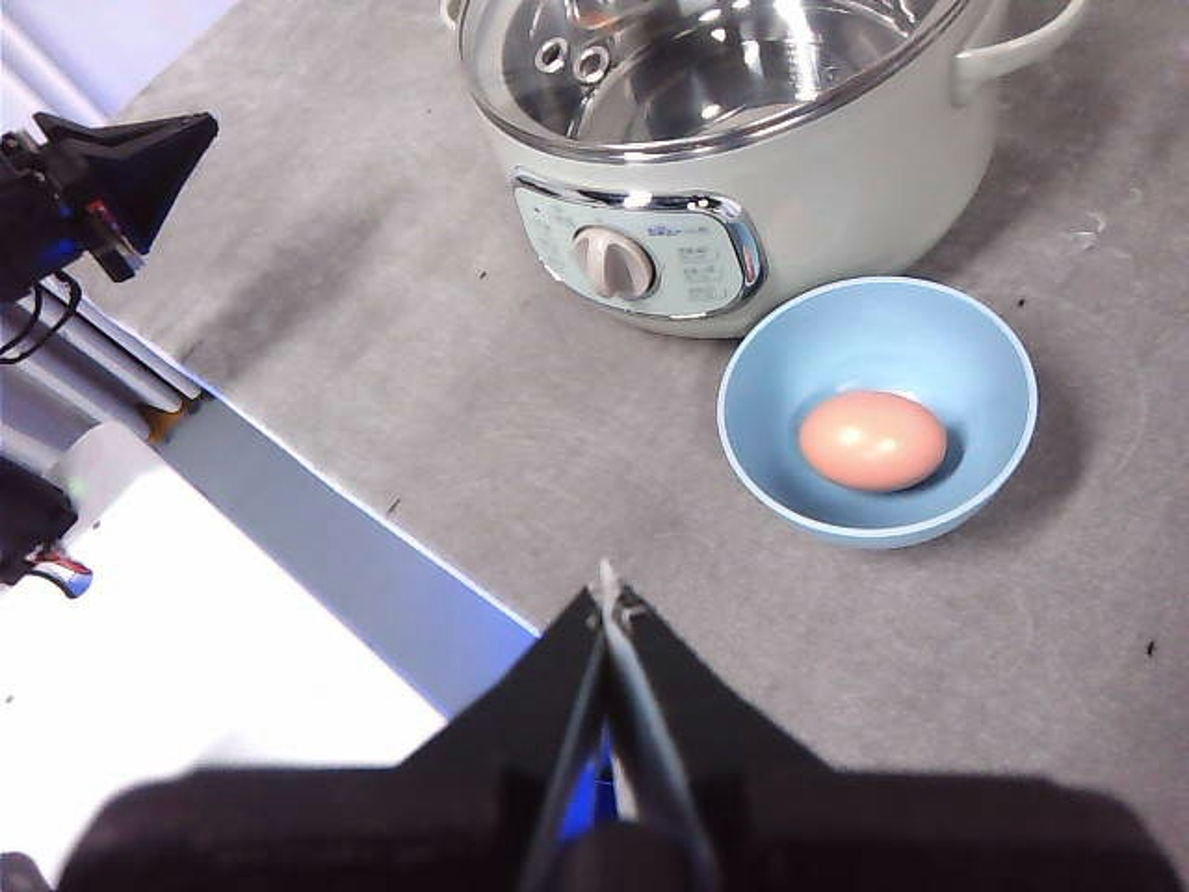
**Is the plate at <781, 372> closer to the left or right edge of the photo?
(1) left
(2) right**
(2) right

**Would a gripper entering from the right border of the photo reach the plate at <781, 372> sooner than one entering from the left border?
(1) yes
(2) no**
(1) yes

